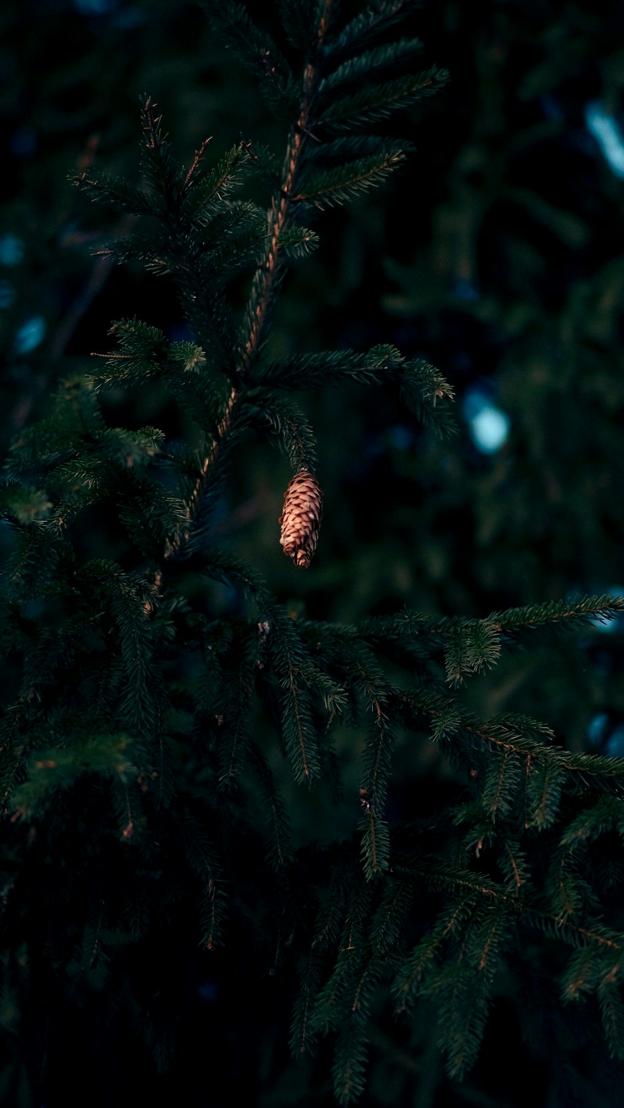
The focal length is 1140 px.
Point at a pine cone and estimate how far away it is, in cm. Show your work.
Pixel: (302, 517)
Endpoints: (302, 568), (305, 470)
Size in pixels = sqrt((305 - 302)^2 + (568 - 470)^2) = 98 px
Real size: about 7.8 cm
Distance from the camera = focal length * real size / size in pixels = 1140 * 7.8 / 98 = 90.7 cm
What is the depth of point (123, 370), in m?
0.879
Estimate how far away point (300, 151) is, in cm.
92.8
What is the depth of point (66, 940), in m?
0.908
